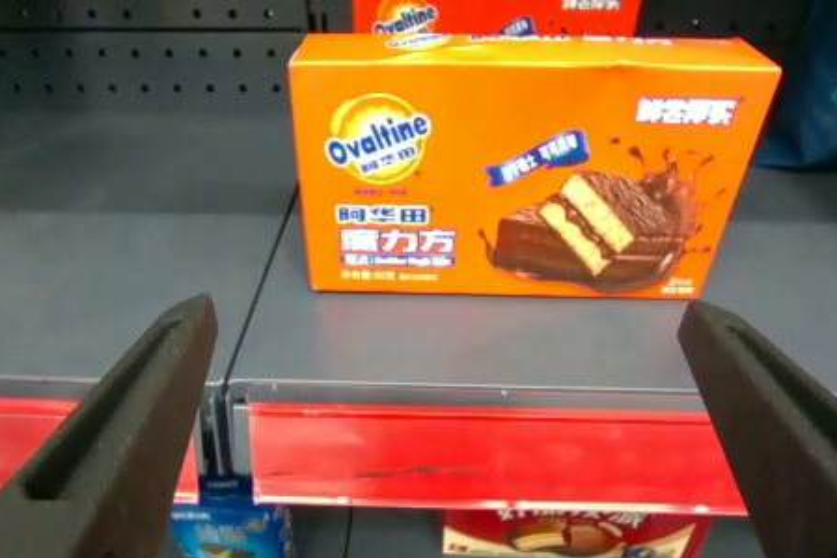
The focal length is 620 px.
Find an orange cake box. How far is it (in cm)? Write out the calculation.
Pixel: (521, 165)
Endpoints: (299, 161), (744, 169)
Size in the image = √((744 - 299)² + (169 - 161)²) = 445 px
Real size ≈ 17.5 cm
Distance = focal length × real size / size in the image = 620 × 17.5 / 445 = 24.4 cm
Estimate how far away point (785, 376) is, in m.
0.10
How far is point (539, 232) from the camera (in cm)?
25.9
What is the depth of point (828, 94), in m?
0.37
